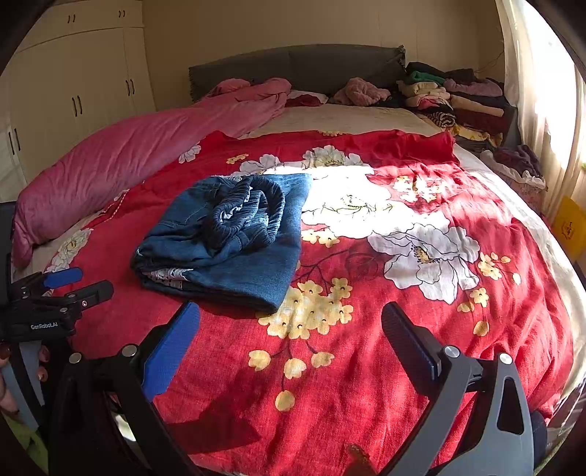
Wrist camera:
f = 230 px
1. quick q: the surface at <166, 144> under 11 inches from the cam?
no
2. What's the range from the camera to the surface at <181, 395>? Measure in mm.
144
